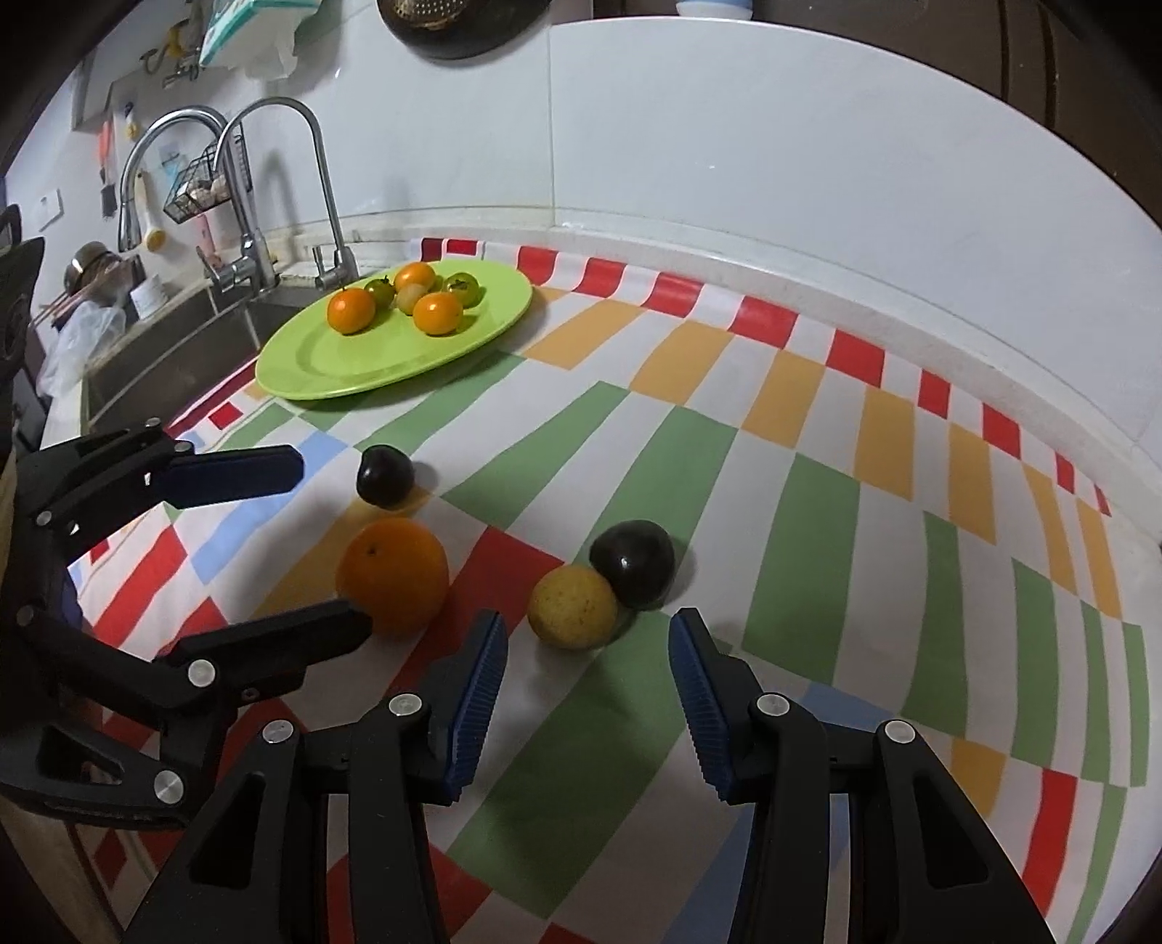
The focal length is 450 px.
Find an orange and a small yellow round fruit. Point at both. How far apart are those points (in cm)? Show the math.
Orange: at (393, 568), depth ≈ 12.9 cm
Small yellow round fruit: at (571, 604), depth ≈ 13.3 cm
Gap in the image plane ≈ 5.6 cm
Depth gap = 13.3 - 12.9 = 0.4 cm
Distance = √(gap in the image plane² + depth gap²) = √(5.6² + 0.4²) = 5.6 cm
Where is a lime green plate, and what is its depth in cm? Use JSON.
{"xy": [309, 361], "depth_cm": 27.5}
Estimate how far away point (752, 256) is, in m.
0.291
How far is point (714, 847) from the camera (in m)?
0.099
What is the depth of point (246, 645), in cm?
7.5
